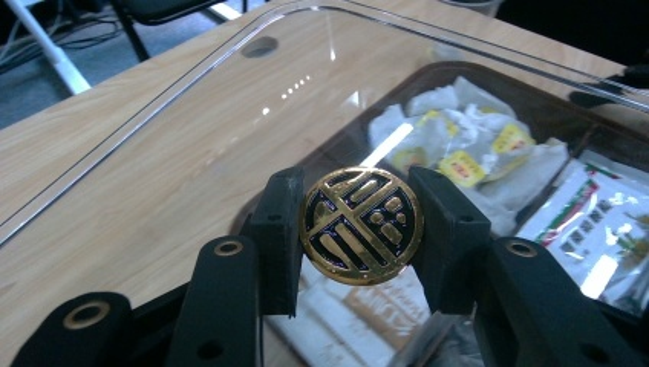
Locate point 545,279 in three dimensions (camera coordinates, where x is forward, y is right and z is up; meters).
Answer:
(0.061, 0.041, -0.018)

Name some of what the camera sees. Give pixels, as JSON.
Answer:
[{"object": "clear lid", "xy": [192, 100]}]

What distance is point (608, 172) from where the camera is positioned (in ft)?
0.795

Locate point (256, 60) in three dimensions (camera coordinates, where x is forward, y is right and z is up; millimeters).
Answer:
(399, -82, 149)

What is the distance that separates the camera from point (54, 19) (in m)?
1.498

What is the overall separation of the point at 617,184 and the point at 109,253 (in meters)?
0.378

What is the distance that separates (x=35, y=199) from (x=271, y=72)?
0.258 metres

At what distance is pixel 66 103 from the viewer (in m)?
0.371

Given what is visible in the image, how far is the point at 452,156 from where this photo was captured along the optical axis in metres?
0.253

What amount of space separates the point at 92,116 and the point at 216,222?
0.211 metres

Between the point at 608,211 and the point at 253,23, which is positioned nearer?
the point at 608,211

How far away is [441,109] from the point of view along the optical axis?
0.904ft

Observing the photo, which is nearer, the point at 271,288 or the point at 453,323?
the point at 271,288

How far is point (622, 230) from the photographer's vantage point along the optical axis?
0.638 feet

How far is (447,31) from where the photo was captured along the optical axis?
41.1 cm

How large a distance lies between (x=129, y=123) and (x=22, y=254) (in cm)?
15.0

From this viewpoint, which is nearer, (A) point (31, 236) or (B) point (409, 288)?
(B) point (409, 288)

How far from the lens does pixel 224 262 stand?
2.62 inches
